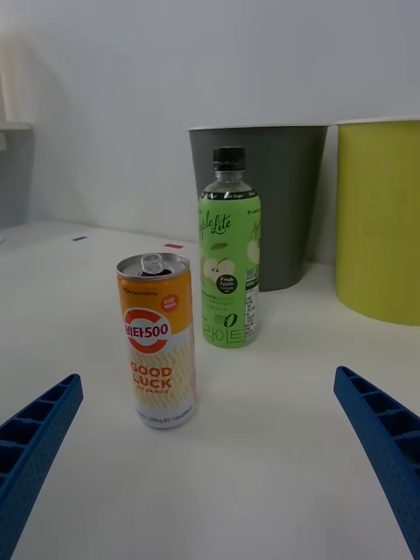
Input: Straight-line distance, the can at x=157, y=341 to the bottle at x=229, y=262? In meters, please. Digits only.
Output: 0.128
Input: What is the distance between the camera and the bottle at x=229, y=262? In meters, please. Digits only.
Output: 0.336
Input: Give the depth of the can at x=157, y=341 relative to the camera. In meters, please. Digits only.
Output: 0.238
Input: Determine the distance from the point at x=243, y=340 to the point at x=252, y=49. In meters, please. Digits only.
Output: 0.493
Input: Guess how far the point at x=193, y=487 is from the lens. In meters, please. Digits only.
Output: 0.227
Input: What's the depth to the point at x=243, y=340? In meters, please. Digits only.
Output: 0.374
